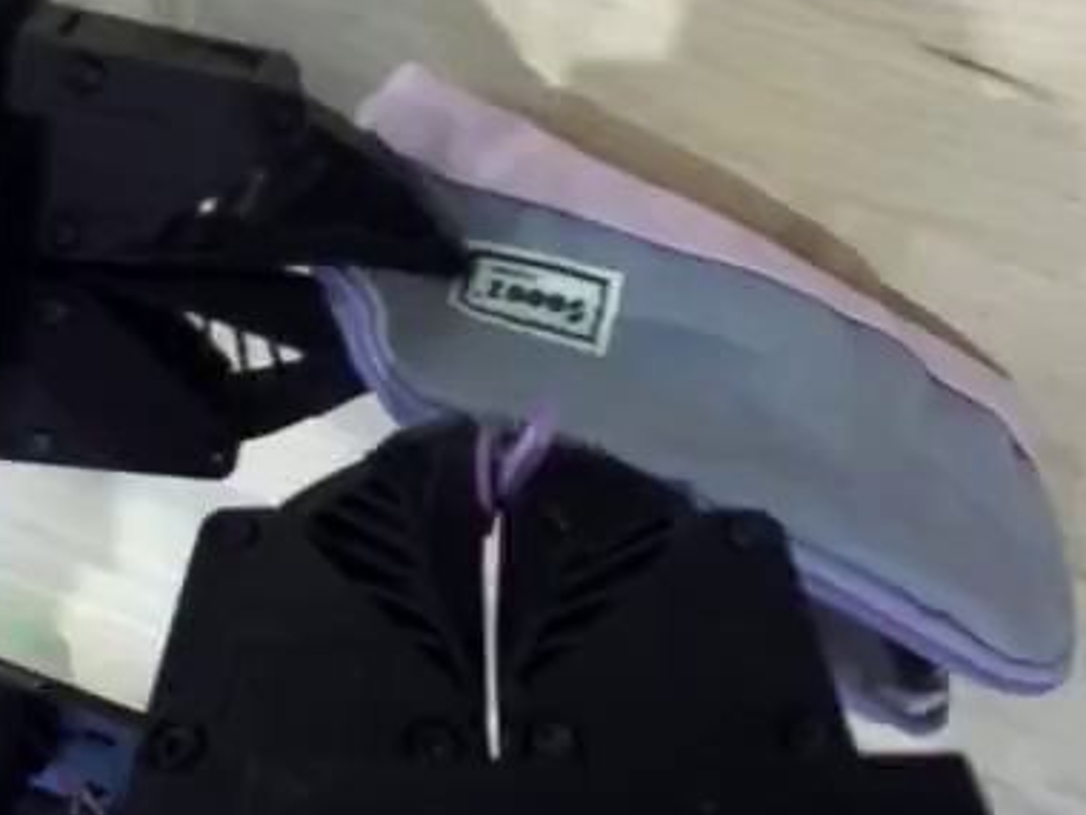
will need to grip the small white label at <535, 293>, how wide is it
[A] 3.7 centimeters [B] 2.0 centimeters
[B]
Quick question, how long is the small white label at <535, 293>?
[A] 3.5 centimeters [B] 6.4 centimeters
[A]
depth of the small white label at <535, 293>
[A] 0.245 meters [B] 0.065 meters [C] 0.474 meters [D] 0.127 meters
[A]
